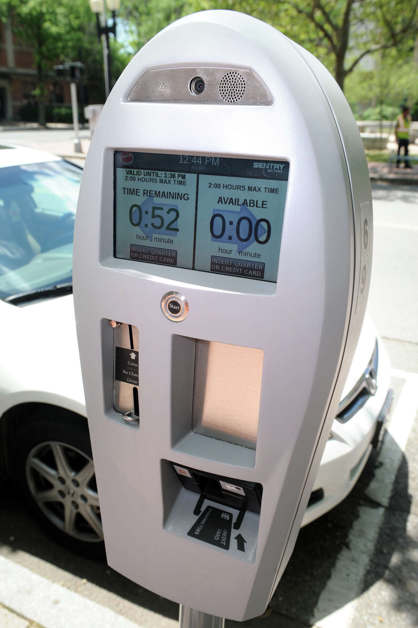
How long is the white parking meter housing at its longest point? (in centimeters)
54.7

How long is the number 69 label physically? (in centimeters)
10.2

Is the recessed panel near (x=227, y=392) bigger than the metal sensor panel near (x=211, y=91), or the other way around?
metal sensor panel

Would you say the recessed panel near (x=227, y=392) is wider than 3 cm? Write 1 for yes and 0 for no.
1

